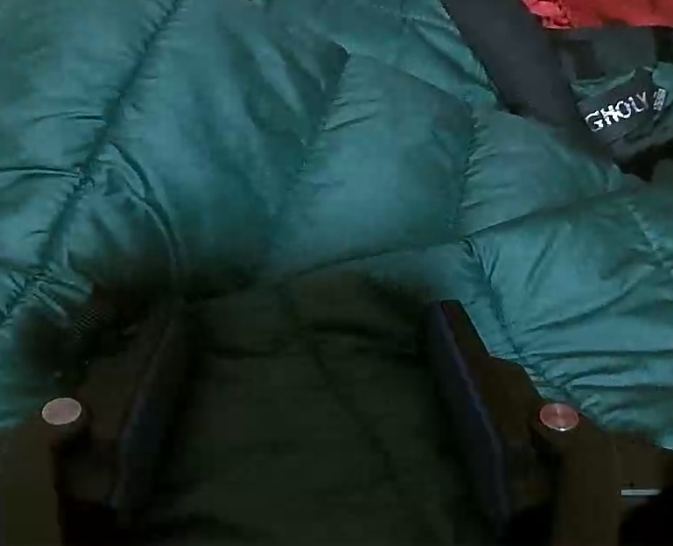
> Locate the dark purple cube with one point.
can't see any dark purple cube
